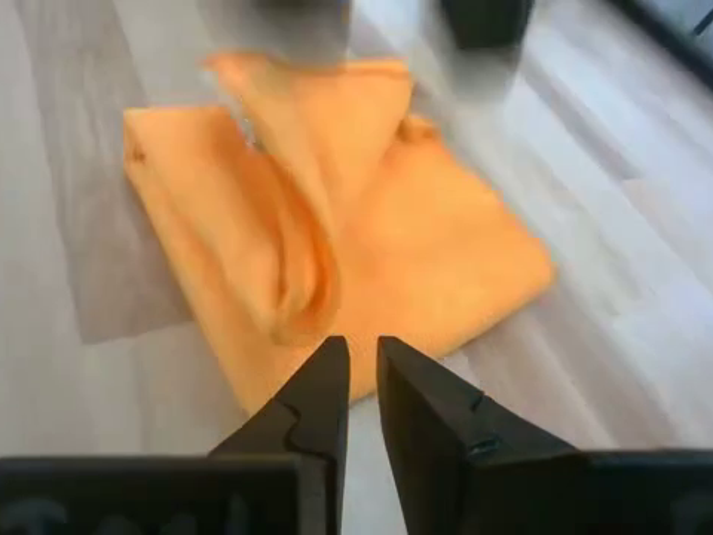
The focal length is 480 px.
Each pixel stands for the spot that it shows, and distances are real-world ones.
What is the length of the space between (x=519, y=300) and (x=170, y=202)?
149 mm

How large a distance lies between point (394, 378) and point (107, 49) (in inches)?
8.89

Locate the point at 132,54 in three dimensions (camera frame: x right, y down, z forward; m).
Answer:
(-0.111, -0.106, 0.231)

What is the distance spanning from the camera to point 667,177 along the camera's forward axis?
33.9 cm

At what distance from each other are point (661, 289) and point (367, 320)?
177 millimetres

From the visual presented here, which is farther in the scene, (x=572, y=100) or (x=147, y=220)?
(x=572, y=100)

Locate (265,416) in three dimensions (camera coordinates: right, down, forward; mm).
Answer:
(-13, 21, 66)

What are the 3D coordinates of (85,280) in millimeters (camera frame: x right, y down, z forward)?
(-93, 4, 158)

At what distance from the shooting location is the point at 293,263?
5.59 inches

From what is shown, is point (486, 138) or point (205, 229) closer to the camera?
point (205, 229)

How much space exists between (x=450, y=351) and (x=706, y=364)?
0.139 m

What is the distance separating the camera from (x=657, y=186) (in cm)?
32.7

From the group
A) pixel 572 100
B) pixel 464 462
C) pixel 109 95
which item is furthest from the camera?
pixel 572 100

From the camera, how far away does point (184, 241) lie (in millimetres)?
167

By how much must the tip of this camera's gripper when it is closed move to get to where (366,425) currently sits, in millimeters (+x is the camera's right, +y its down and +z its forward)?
(2, 35, 55)

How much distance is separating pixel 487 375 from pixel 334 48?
0.696ft

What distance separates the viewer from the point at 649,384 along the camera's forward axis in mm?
222

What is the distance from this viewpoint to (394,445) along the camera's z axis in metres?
0.093

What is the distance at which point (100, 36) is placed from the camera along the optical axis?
230mm

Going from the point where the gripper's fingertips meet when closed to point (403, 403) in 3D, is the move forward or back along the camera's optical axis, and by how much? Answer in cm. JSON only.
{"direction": "back", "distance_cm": 2.4}

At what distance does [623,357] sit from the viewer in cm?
22.6

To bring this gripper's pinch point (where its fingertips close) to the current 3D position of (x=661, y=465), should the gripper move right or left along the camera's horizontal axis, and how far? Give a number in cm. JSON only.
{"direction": "right", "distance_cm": 2.1}

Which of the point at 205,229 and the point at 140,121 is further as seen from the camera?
the point at 140,121

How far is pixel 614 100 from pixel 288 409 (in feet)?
1.319

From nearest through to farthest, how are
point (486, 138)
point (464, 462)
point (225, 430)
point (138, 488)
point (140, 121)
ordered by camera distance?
point (138, 488) < point (464, 462) < point (225, 430) < point (140, 121) < point (486, 138)

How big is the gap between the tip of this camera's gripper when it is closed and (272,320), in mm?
36

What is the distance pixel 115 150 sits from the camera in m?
0.193
